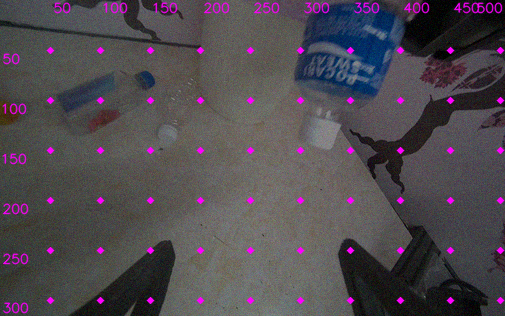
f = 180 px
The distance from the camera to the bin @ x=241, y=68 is 32.2 cm.
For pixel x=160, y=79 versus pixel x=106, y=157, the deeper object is pixel x=160, y=79.
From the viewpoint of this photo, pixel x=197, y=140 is 37.3 cm away.
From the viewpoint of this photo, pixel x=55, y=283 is 20.6 cm away.
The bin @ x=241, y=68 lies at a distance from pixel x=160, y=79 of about 21.3 cm.
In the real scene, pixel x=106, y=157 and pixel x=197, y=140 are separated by 15.2 cm, point to point.
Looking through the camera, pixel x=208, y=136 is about 39.0 cm away.
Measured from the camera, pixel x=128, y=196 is 27.6 cm away.
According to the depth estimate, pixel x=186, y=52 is 49.1 cm from the camera.
